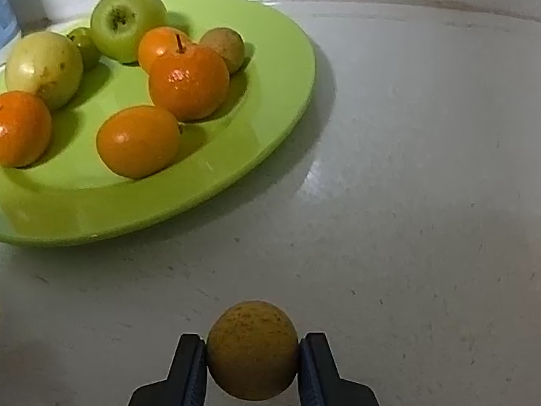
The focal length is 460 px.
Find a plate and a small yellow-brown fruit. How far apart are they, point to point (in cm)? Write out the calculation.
Plate: at (290, 100), depth ≈ 20.7 cm
Small yellow-brown fruit: at (253, 350), depth ≈ 11.1 cm
Gap in the image plane ≈ 9.1 cm
Depth gap = 20.7 - 11.1 = 9.6 cm
Straight-line distance = sqrt(gap in the image plane^2 + depth gap^2) = sqrt(9.1^2 + 9.6^2) = 13.2 cm
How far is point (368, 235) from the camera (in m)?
0.178
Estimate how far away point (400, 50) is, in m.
0.259
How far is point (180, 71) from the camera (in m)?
0.207
